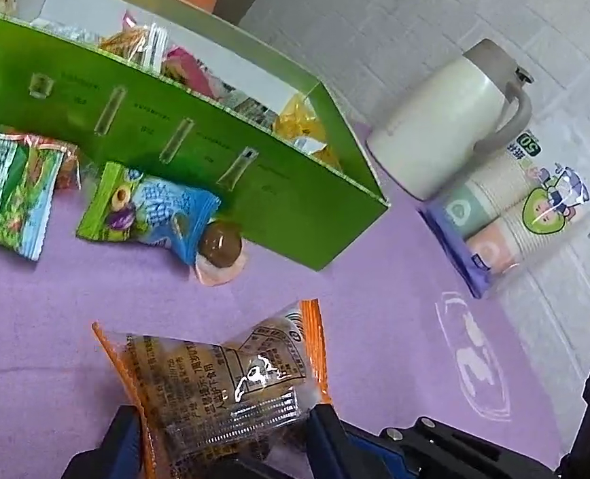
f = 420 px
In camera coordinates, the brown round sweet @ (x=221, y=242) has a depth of 0.22 meters.
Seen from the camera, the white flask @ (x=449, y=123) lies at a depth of 0.54 meters.
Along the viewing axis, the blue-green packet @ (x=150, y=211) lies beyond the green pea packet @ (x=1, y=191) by 0.04 meters.
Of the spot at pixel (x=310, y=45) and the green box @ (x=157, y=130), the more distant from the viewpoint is the spot at pixel (x=310, y=45).
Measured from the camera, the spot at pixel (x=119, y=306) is 0.16 meters away.
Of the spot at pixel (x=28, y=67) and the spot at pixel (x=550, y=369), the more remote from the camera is the spot at pixel (x=550, y=369).
